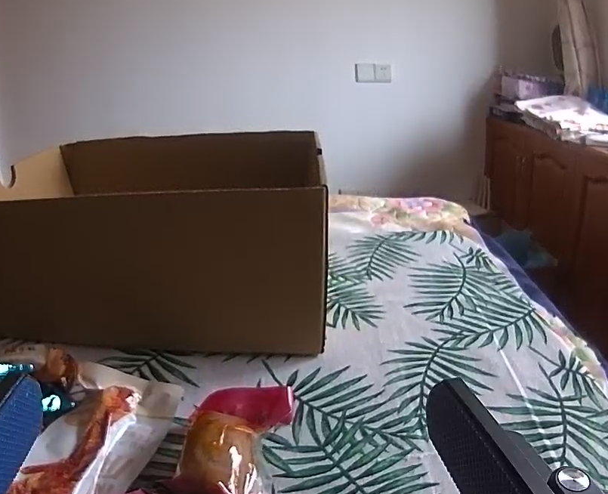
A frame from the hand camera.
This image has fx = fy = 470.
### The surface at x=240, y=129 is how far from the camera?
2100 millimeters.

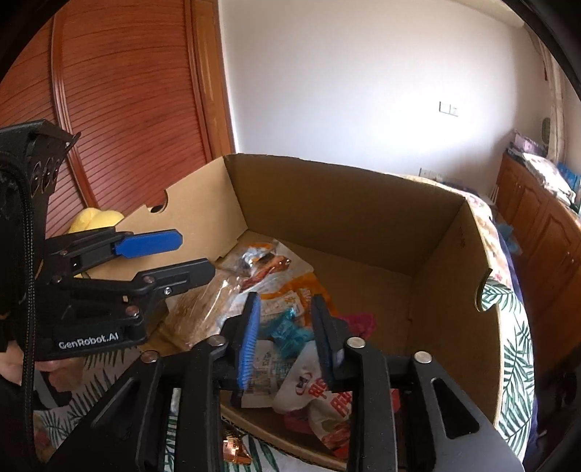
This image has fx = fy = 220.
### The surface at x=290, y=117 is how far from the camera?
1771 millimeters.

